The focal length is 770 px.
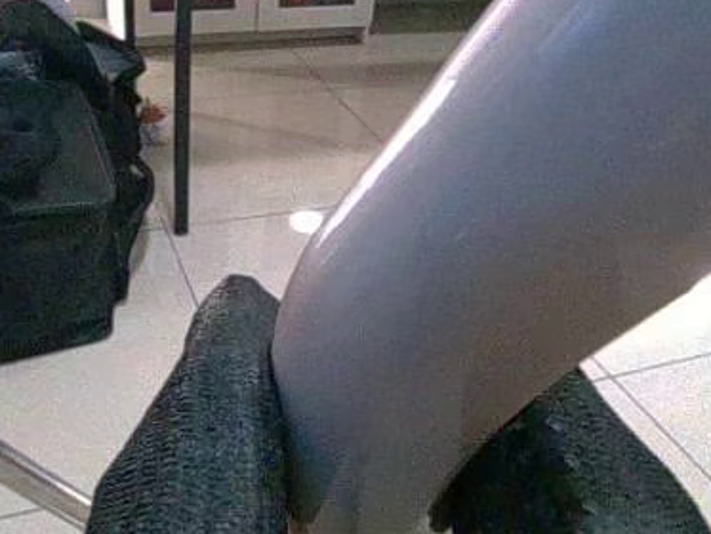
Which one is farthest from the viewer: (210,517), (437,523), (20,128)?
(20,128)

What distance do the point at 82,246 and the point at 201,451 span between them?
96.6cm

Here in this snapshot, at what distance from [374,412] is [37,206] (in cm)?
92.8

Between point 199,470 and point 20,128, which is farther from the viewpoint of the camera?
point 20,128

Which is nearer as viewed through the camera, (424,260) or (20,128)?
(424,260)

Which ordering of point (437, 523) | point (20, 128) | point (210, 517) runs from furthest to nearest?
point (20, 128), point (437, 523), point (210, 517)

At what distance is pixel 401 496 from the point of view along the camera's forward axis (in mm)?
73

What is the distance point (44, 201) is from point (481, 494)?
94.3cm

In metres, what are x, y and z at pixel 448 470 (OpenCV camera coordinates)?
(0.008, 0.018, 0.070)

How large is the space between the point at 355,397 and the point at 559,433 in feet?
0.055

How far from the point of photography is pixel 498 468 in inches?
2.67

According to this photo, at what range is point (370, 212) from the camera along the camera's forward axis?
0.206 feet

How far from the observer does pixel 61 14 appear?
1.285 meters

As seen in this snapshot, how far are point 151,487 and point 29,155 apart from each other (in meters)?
1.000

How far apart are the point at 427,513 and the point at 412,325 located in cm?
2.3

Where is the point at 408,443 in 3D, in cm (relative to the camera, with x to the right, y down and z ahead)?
(0.5, 1.5, 6.8)

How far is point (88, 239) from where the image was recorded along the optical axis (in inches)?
37.95

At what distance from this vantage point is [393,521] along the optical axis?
76mm

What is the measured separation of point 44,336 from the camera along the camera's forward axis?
1.005 metres

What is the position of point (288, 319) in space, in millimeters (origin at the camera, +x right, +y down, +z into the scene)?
(-6, 5, 71)

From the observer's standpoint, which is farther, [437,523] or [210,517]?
[437,523]

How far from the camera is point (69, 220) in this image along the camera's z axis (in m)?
0.934

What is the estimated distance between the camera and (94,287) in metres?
1.008
